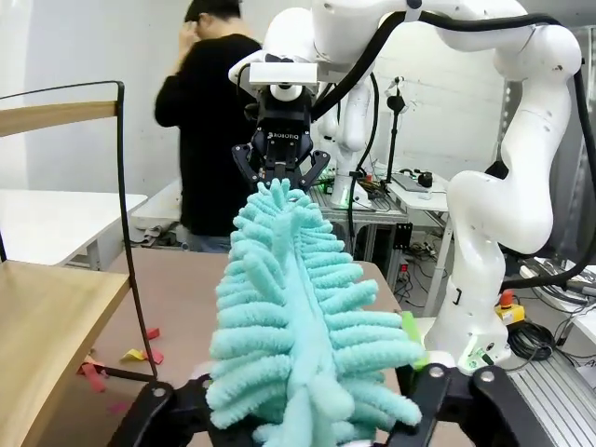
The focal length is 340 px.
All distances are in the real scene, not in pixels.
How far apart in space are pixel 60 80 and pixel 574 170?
12.164 feet

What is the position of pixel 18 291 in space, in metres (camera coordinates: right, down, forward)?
(-0.300, 0.053, 0.258)

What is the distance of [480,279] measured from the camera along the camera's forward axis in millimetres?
568

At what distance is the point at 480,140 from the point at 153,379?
358.3 centimetres

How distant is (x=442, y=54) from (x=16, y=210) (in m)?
3.436

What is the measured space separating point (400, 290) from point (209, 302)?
197.4 cm

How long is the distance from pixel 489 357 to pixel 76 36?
2428 mm

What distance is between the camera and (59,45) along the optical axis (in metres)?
1.272

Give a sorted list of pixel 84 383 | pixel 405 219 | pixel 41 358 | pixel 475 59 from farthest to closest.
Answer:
pixel 475 59 → pixel 405 219 → pixel 84 383 → pixel 41 358

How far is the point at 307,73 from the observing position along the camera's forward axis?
1.074 ft

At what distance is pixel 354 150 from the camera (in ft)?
5.238

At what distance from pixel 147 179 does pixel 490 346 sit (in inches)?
122.27

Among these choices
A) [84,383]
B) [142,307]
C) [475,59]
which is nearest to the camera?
[84,383]

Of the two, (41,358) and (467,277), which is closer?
(41,358)

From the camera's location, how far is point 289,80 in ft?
1.072

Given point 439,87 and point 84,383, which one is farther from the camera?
point 439,87

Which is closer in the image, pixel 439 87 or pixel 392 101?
pixel 392 101

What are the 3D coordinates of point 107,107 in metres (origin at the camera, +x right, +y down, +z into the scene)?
(-0.173, -0.117, 0.244)

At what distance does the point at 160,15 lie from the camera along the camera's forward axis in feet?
7.966

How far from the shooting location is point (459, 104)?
114.93 inches

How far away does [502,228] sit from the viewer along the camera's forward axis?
1.663 feet

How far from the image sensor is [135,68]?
2.352 meters

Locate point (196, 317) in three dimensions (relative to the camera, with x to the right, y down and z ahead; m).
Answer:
(-0.178, 0.125, 0.525)
